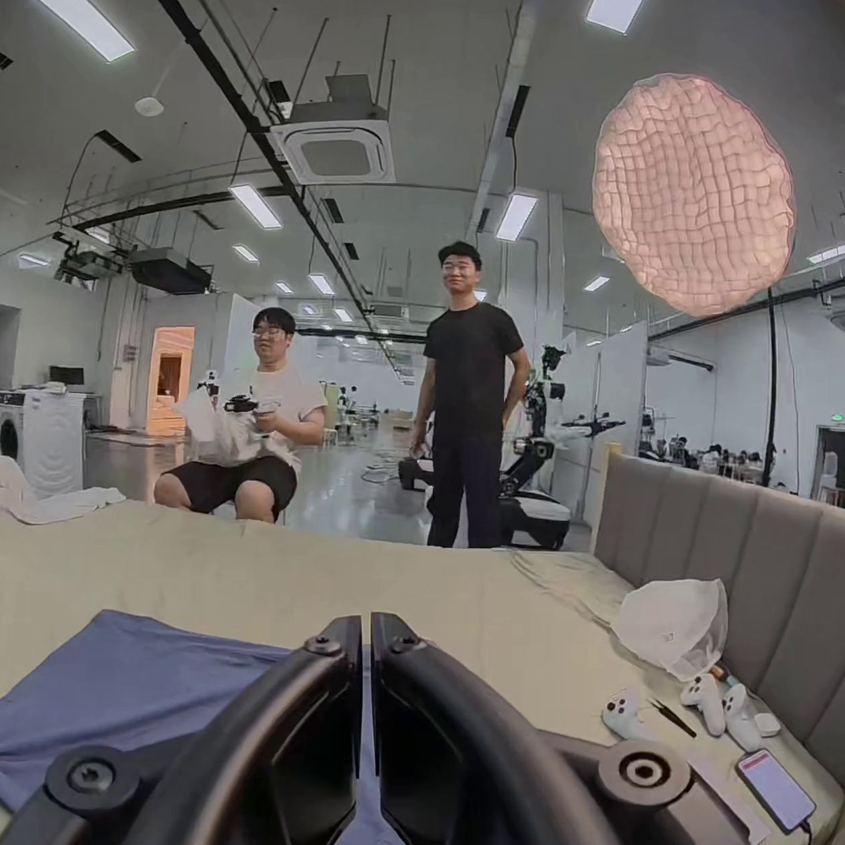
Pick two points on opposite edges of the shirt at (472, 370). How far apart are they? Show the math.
True size ≈ 65.9 cm
Edge pixels: (472, 435), (474, 305)
Size in the image = √((474 − 472)² + (435 − 305)²) = 130 px
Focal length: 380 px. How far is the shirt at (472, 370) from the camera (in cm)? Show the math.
Distance = focal length × true size ÷ size in the image = 380 × 65.9 ÷ 130 = 192.6 cm
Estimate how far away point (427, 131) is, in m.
4.326
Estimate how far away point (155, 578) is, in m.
0.748
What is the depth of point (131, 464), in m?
4.438
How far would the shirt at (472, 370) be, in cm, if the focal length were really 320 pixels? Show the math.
Distance = focal length × true size ÷ size in the image = 320 × 65.9 ÷ 130 = 162.2 cm
